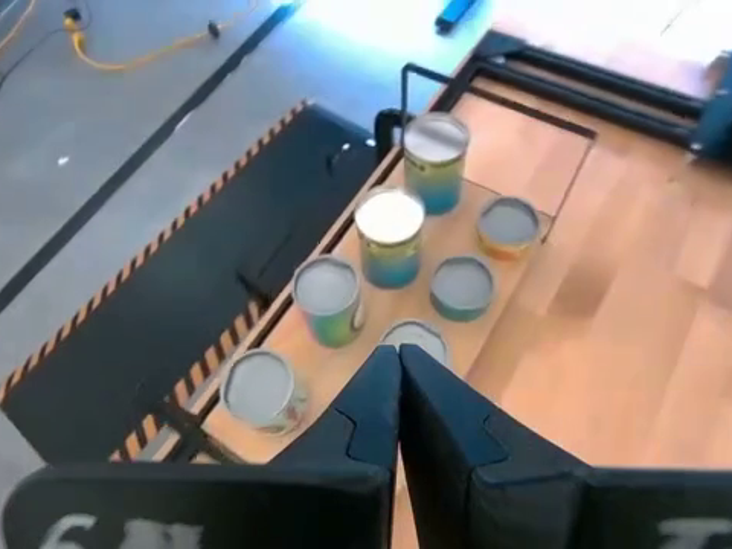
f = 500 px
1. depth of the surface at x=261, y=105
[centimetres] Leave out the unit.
200
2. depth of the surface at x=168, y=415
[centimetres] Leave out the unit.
49
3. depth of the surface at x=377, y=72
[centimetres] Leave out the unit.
206
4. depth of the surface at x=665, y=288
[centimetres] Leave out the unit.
57
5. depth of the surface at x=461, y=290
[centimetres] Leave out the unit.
51
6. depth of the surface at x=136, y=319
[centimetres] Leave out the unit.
154
